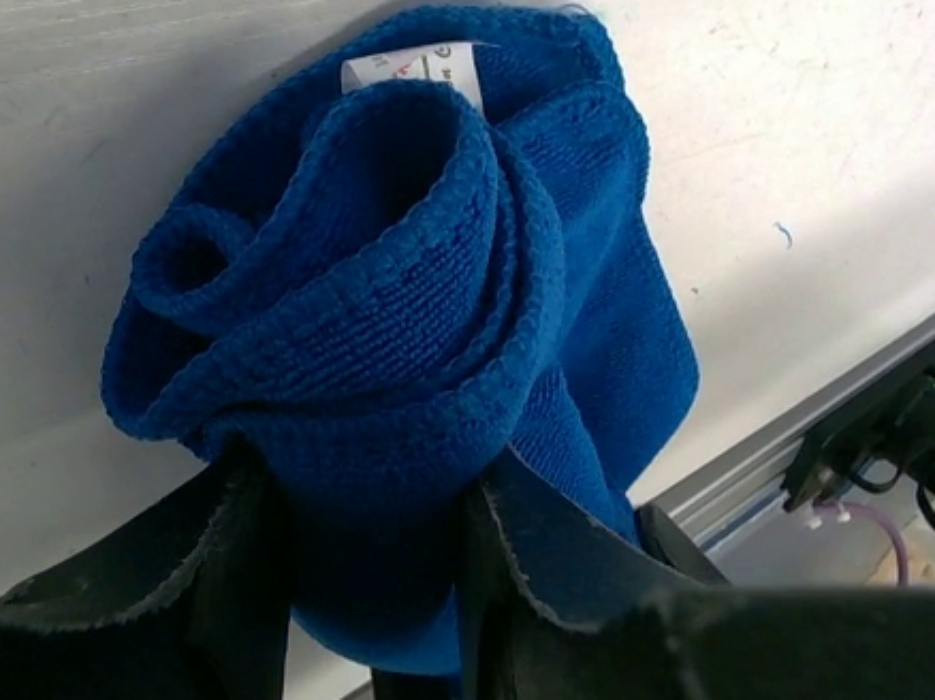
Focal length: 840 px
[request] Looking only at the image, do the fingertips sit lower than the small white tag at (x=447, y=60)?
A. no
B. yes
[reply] B
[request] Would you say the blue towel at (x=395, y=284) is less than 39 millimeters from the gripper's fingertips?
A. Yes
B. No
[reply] B
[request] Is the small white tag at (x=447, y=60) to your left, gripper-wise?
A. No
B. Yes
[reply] A
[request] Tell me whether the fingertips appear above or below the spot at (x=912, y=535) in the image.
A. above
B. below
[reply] A
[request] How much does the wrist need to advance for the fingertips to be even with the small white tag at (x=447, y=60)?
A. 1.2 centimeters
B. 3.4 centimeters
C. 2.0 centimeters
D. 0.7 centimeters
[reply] B
